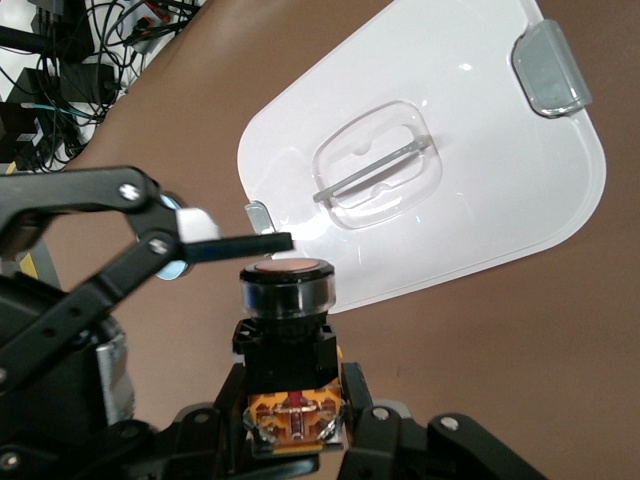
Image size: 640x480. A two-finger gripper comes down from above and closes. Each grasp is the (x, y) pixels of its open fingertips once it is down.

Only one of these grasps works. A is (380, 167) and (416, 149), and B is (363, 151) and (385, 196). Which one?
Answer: B

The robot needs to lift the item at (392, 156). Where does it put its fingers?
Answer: [[373, 154], [387, 184]]

